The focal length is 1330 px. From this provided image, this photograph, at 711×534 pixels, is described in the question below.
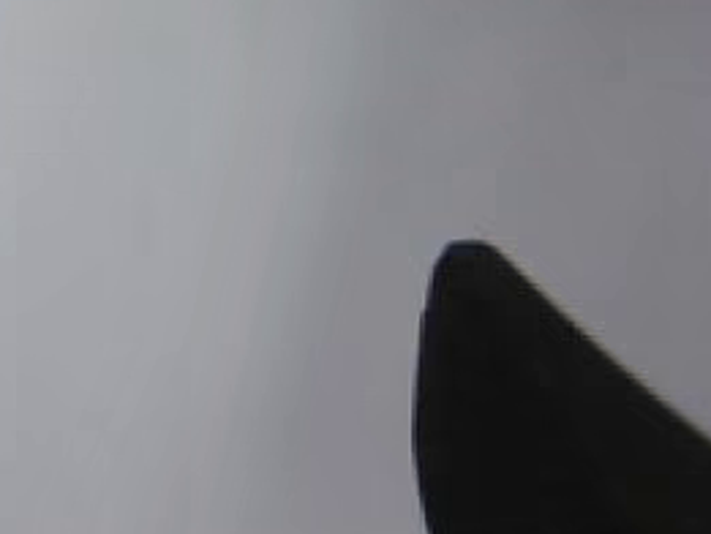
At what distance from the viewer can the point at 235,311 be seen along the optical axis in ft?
1.14

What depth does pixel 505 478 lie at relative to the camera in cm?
10.0

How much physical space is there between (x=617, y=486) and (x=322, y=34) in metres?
0.26

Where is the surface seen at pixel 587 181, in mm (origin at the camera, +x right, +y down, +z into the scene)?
(59, -22, 352)

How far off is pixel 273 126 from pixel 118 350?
0.07 metres

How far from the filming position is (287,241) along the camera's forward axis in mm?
345

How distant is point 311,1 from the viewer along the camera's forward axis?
12.99 inches

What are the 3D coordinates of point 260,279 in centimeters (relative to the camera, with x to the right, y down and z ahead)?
(-2.4, 0.3, 34.7)

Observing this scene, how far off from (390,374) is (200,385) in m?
0.05

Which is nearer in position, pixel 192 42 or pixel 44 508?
pixel 192 42

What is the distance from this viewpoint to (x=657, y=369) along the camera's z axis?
36.8 cm

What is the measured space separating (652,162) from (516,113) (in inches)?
1.47

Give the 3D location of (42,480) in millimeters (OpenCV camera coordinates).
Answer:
(-82, 56, 354)

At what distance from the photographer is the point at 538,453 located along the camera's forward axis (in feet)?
0.31

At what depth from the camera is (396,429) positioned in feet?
1.19

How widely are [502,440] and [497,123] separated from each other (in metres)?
0.25

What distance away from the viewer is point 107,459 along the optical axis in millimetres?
354

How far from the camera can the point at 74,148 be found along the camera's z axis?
33.2 cm

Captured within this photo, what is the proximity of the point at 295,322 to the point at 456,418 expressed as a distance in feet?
0.79
